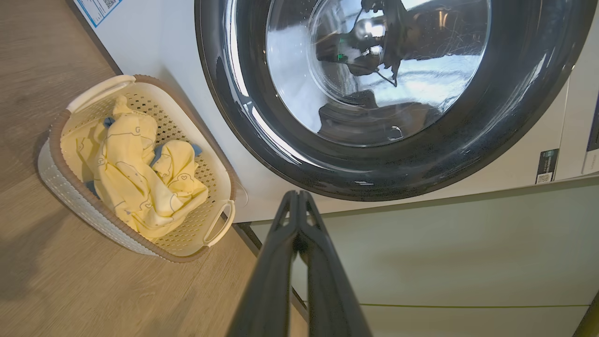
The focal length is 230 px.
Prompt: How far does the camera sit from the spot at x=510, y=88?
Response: The depth is 29 centimetres.

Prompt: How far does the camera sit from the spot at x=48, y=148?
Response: The depth is 27 centimetres.

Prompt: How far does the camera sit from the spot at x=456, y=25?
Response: The depth is 29 centimetres.

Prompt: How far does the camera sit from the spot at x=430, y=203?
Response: The depth is 43 centimetres.

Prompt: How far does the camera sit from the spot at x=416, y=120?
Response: The depth is 37 centimetres.

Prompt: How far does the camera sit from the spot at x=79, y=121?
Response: The depth is 34 centimetres.

